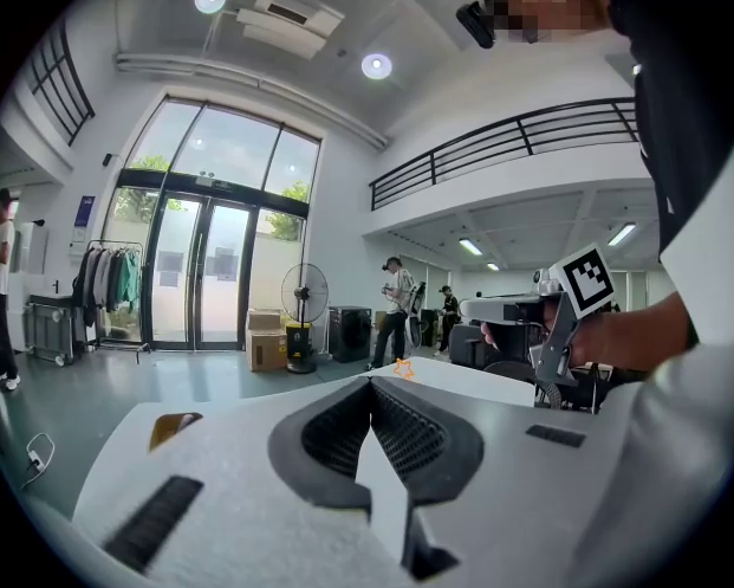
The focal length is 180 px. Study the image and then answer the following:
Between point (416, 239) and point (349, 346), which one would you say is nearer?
point (349, 346)

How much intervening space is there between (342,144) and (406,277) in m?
3.63

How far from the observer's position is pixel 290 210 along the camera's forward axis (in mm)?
3058

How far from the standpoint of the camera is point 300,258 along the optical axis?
3322 millimetres

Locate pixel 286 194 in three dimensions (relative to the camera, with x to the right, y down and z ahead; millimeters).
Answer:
(-1566, -1928, 3023)

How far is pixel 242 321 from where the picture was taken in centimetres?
262.1

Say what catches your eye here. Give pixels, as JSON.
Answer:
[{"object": "star", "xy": [403, 368]}]

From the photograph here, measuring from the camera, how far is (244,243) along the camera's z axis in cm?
258.7

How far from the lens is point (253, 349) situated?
6.638ft

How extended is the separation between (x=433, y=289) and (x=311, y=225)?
4477 mm

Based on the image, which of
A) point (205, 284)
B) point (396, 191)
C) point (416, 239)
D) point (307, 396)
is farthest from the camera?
point (416, 239)

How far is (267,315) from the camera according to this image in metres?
2.49

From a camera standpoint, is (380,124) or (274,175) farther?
(380,124)

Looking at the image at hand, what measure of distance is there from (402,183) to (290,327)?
11.462ft

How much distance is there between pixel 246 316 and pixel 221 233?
143.7cm

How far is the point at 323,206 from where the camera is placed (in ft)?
10.81

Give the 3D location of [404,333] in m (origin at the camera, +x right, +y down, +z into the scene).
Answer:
(0.552, 0.574, 2.550)

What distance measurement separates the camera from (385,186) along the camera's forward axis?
3.72 meters
